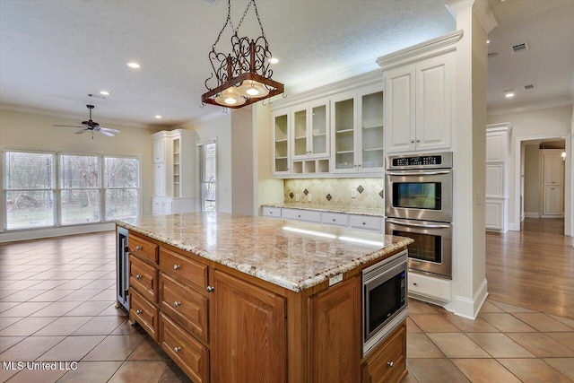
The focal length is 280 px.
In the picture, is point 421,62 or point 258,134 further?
point 258,134

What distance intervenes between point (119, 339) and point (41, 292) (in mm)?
1716

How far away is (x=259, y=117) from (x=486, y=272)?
399 cm

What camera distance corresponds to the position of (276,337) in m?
1.12

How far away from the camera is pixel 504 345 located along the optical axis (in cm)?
214

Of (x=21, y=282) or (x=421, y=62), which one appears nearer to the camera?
(x=421, y=62)

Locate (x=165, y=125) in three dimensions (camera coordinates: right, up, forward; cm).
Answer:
(-336, 183, 784)

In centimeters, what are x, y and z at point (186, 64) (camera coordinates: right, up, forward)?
(-137, 173, 385)

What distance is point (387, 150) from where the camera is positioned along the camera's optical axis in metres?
3.04

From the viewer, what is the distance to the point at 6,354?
6.88 feet

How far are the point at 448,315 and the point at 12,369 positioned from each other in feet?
11.3

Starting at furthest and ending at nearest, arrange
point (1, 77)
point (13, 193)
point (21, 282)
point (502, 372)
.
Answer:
1. point (13, 193)
2. point (1, 77)
3. point (21, 282)
4. point (502, 372)

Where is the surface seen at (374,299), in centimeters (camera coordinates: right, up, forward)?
(44, -54, 143)

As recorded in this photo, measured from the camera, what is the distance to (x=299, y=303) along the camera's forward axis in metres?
1.04

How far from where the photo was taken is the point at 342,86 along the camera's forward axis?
386cm

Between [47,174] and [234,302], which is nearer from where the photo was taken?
[234,302]

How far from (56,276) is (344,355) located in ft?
13.8

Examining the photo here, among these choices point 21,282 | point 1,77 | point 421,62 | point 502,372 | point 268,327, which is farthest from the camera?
point 1,77

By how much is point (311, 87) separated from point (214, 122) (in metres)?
2.96

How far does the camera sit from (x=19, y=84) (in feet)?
15.1

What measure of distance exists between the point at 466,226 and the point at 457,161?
59cm

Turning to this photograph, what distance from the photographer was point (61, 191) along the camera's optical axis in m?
6.50

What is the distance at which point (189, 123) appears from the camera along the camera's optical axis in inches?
294
